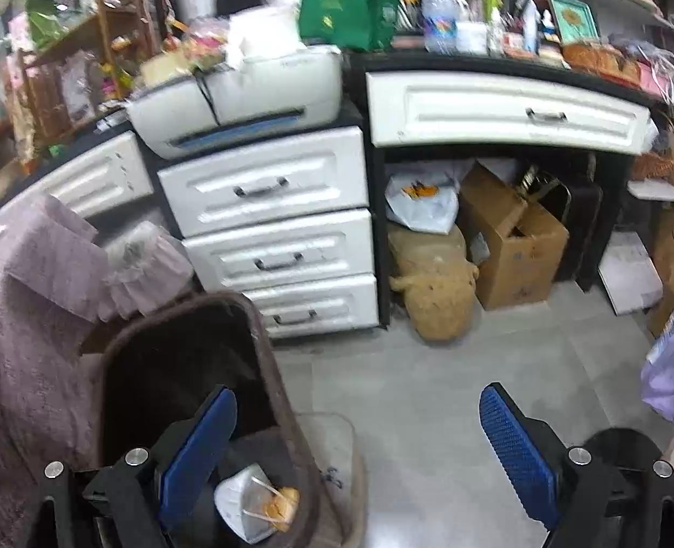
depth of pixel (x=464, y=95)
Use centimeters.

54.6

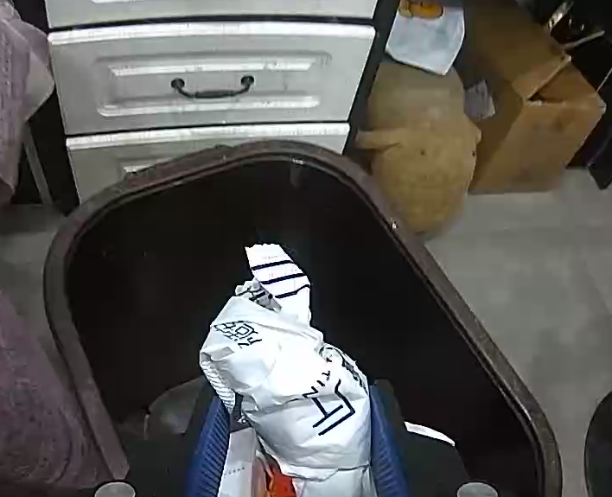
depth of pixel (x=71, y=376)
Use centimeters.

23.2

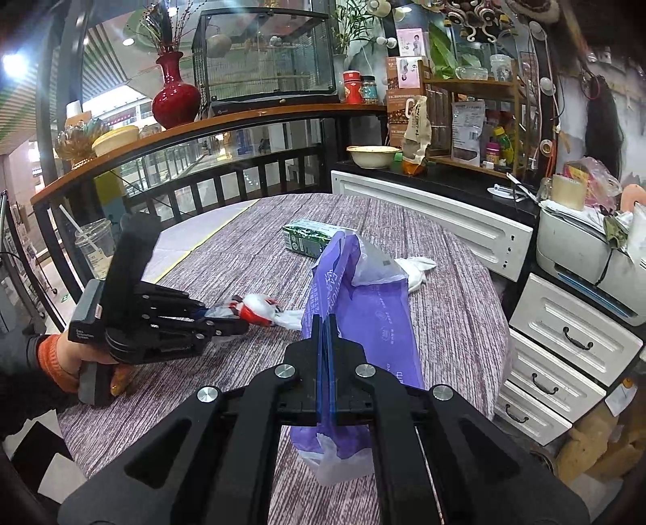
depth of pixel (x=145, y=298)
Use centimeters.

19.2

